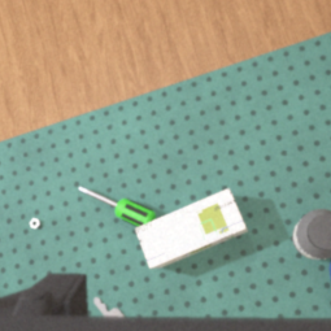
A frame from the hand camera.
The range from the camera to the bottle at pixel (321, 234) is 14 in.
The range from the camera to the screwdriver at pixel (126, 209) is 19 in.
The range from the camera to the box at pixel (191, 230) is 17 in.
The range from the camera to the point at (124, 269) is 19 in.
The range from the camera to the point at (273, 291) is 17 in.
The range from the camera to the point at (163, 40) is 48 in.
